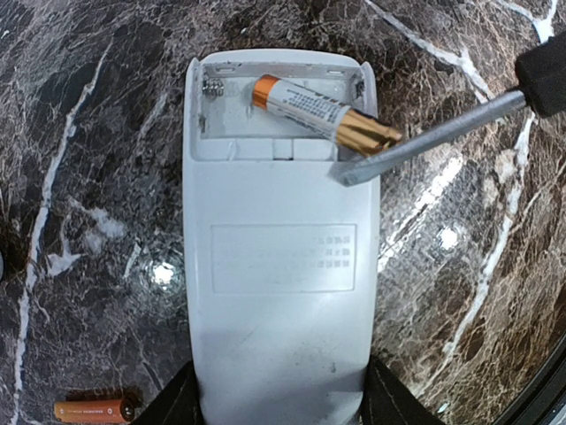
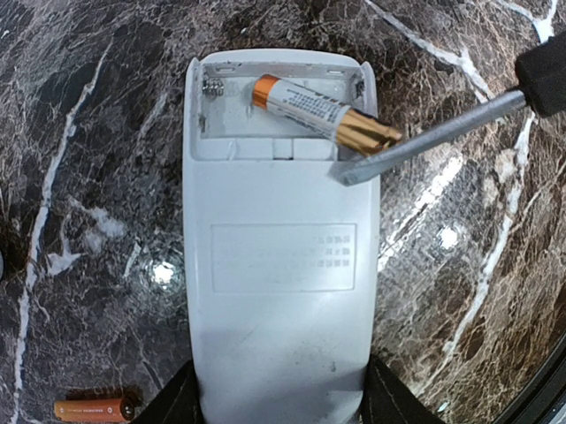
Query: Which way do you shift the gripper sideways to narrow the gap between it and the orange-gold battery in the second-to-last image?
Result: left
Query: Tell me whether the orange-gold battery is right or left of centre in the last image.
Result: left
